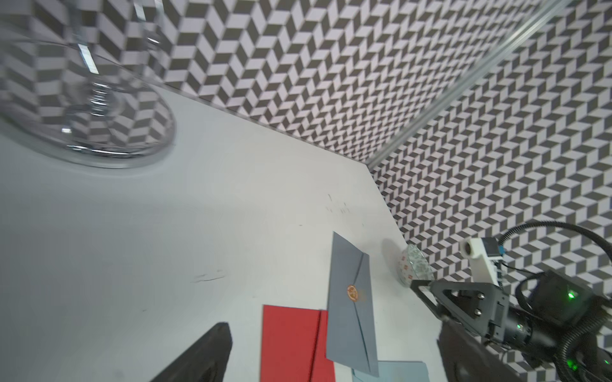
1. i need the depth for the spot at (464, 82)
64.2 cm.
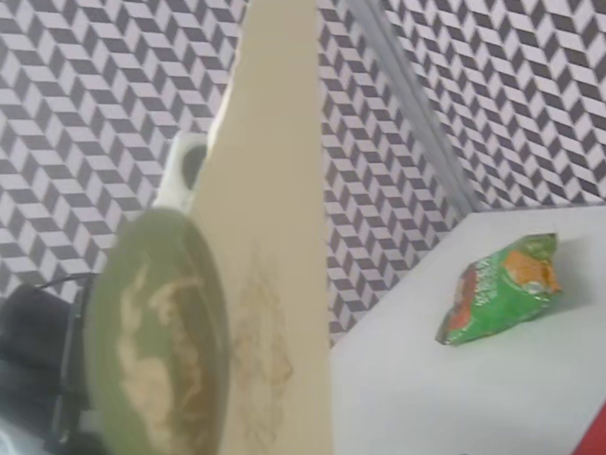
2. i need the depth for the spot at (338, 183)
83.7 cm.
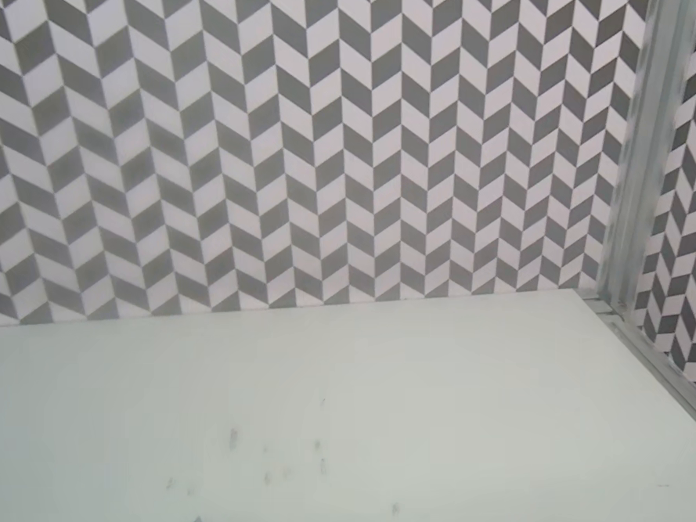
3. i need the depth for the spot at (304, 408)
36.3 cm.
